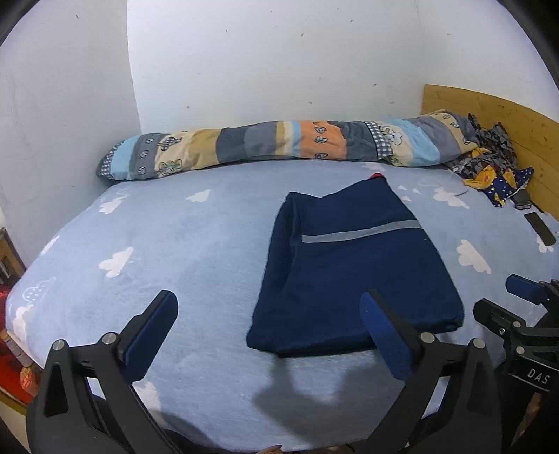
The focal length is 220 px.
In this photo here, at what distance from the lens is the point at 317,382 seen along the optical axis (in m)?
0.176

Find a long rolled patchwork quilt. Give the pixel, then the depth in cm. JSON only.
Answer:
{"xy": [279, 143], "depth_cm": 72.5}

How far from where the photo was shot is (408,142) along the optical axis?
68.2 cm

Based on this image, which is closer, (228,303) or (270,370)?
(270,370)

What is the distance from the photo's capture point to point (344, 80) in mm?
1017

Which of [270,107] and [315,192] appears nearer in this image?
[315,192]

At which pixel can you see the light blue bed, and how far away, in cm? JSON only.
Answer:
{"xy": [174, 245], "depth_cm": 38.7}

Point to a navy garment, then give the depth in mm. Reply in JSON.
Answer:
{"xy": [349, 266], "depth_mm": 261}

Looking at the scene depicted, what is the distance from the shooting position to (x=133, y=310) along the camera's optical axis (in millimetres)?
254

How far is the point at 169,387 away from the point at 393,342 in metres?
0.228

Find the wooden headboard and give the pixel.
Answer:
[490,115]

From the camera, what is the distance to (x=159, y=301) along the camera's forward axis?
0.286 ft

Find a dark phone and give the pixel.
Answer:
[540,227]

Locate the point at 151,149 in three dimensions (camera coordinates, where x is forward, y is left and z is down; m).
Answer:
(0.727, 0.514, -0.317)

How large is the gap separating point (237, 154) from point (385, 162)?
1.838 ft

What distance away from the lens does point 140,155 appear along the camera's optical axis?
718mm

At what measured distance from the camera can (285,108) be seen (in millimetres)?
1117

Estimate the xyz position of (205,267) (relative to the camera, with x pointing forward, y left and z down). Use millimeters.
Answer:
(329, 119, 65)

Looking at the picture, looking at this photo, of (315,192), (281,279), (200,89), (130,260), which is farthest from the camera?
(200,89)

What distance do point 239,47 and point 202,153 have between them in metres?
0.741

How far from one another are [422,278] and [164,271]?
15.51 inches

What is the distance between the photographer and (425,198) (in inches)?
19.11
